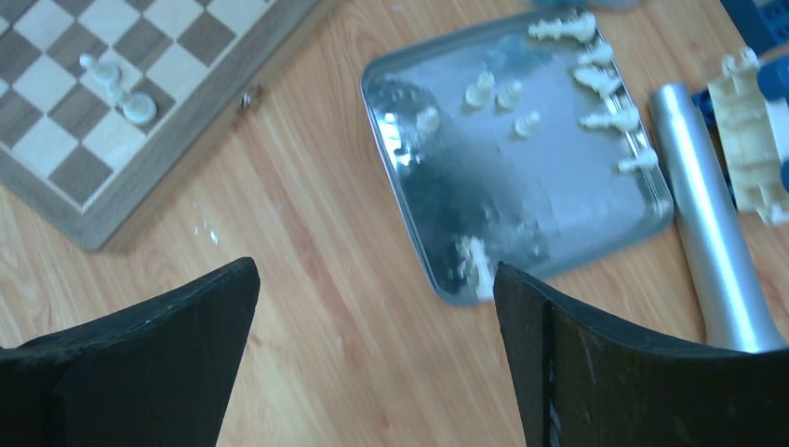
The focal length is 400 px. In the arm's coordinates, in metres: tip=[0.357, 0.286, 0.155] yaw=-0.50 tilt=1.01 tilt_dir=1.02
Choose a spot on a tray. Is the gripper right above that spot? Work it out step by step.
Tray: pixel (529, 199)
Going straight down, the gripper lands at: (370, 271)
Error right in the image ≈ 0.117 m
Error up in the image ≈ 0.051 m
Image right, in the arm's axes = (cos(yaw), sin(yaw)) = (cos(-0.50), sin(-0.50)) = (0.878, -0.479)
Image up, in the arm's axes = (-sin(yaw), cos(yaw)) = (0.479, 0.878)
Move = error right · image right + error up · image up = 0.117 · (0.878, -0.479) + 0.051 · (0.479, 0.878) = (0.127, -0.011) m
New position = tip + move = (0.357, 0.286) + (0.127, -0.011) = (0.484, 0.275) m
Length of the move = √(0.127² + (-0.011)²) = 0.127 m
Lined up (within 0.02 m)? 0.127 ≥ 0.02, so no
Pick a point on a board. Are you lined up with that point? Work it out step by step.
Board: pixel (198, 51)
Going straight down, the gripper lands at: (370, 271)
Error right in the image ≈ -0.118 m
Error up in the image ≈ 0.149 m
Image right, in the arm's axes = (cos(yaw), sin(yaw)) = (cos(-0.50), sin(-0.50)) = (0.878, -0.479)
Image up, in the arm's axes = (-sin(yaw), cos(yaw)) = (0.479, 0.878)
Move = error right · image right + error up · image up = -0.118 · (0.878, -0.479) + 0.149 · (0.479, 0.878) = (-0.032, 0.187) m
New position = tip + move = (0.357, 0.286) + (-0.032, 0.187) = (0.325, 0.473) m
Length of the move = √((-0.032)² + 0.187²) = 0.190 m
Lined up (within 0.02 m)? 0.190 ≥ 0.02, so no
